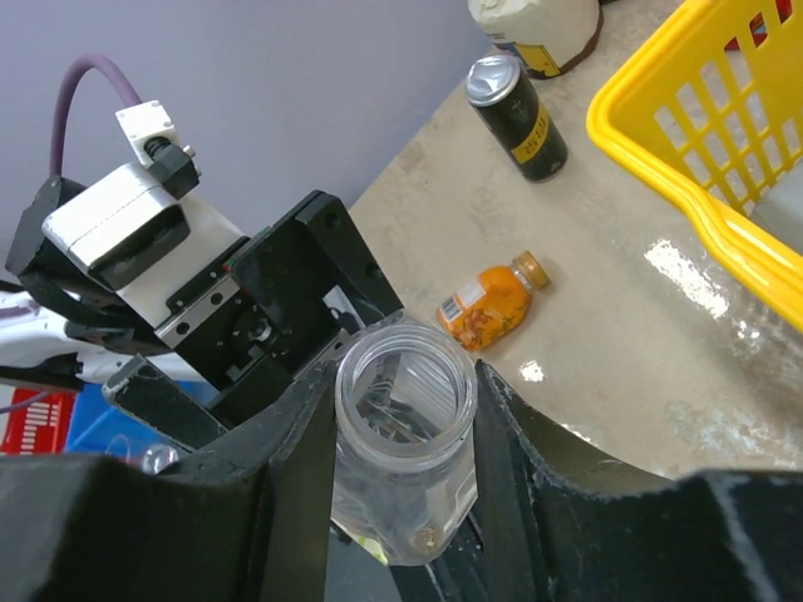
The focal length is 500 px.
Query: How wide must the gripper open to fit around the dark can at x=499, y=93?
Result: 54 millimeters
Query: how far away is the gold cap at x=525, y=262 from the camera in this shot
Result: 504 millimeters
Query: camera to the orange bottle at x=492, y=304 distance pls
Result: 501 millimeters
